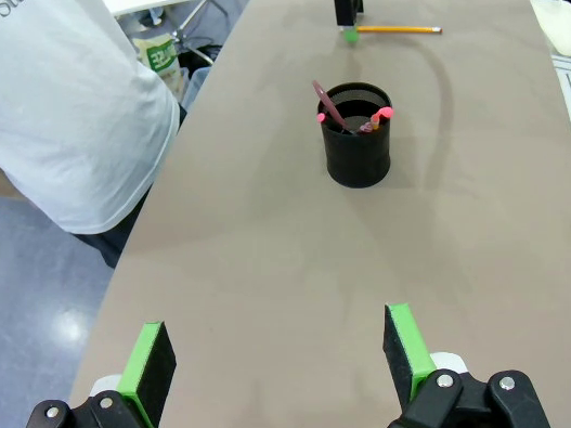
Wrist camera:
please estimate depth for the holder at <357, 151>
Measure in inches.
Approximately 16.6 in.

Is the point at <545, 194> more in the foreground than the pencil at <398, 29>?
Yep.

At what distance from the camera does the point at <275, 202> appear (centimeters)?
Around 49.8 cm.

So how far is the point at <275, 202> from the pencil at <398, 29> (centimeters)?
About 39.1 cm apart.

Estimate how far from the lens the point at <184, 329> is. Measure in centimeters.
The camera is 43.5 cm from the point at <184, 329>.

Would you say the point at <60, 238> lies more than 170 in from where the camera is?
Nope.

